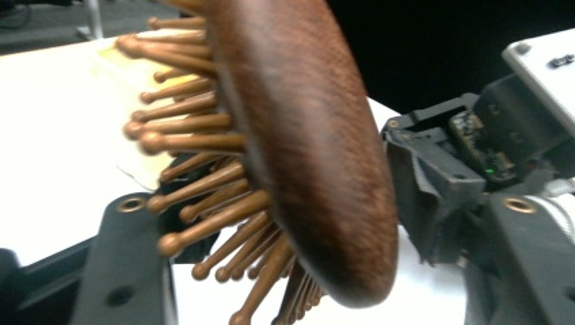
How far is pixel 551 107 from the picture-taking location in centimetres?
13.5

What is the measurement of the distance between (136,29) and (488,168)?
2124 millimetres

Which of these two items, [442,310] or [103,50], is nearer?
[103,50]

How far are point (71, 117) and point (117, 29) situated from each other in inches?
71.04

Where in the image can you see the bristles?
(197, 183)

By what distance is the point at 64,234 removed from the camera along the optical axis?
0.22 metres

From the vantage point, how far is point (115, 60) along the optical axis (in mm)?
233

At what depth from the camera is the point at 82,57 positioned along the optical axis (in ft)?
1.36

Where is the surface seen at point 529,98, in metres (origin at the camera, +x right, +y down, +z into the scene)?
(0.122, -0.033, 0.148)

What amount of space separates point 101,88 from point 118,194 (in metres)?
0.09

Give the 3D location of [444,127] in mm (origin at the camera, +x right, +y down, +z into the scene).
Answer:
(102, -23, 191)

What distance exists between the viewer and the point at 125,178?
0.27 metres

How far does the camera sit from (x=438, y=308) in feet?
0.85

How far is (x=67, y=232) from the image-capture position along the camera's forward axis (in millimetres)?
224

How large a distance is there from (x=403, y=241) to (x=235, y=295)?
0.18 meters

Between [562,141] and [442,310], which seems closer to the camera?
[562,141]

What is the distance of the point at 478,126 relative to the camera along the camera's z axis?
0.18 metres

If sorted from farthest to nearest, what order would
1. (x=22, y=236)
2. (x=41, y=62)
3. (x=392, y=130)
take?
(x=41, y=62) → (x=22, y=236) → (x=392, y=130)
